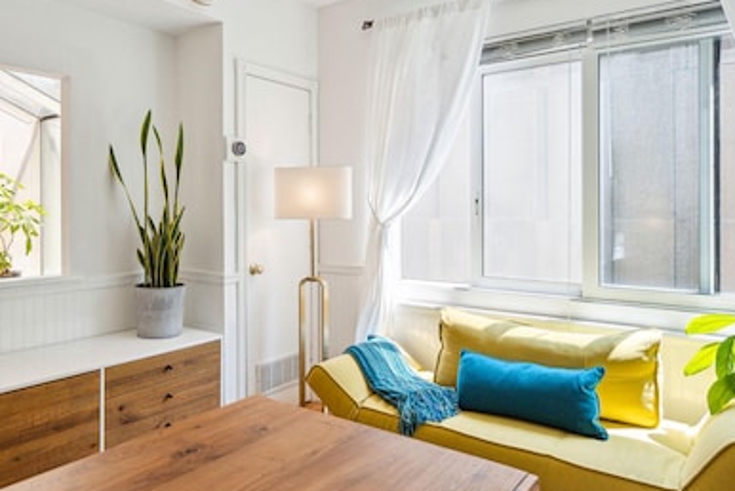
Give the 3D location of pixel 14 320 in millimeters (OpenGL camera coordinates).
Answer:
(-1669, -355, -2422)

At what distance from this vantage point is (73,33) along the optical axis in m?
2.59

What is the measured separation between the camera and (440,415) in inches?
98.5

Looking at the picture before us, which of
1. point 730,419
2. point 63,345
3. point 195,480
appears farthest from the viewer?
point 63,345

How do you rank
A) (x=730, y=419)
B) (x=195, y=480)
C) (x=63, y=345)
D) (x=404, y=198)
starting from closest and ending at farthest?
(x=195, y=480), (x=730, y=419), (x=63, y=345), (x=404, y=198)

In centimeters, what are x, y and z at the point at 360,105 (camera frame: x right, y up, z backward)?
(-6, 91, -355)

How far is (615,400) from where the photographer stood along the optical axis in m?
2.52

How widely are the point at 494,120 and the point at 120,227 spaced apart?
2197 mm

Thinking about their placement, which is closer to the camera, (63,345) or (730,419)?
(730,419)

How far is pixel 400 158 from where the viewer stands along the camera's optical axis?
3.29m

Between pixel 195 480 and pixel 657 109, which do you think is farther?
pixel 657 109

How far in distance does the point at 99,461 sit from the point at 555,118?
2716mm

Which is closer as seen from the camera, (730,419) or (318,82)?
(730,419)

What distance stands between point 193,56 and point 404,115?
1.30 m

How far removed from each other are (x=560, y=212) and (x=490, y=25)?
111 cm

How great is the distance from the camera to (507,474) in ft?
4.05

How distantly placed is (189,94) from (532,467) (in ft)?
8.49

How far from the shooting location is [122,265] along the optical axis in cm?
292

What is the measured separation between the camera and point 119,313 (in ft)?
9.56

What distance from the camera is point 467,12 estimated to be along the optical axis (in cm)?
309

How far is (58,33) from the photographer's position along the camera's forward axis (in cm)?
252

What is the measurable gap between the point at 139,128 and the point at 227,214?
2.29 feet

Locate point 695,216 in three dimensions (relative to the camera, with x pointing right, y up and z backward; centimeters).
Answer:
(151, 14, -276)
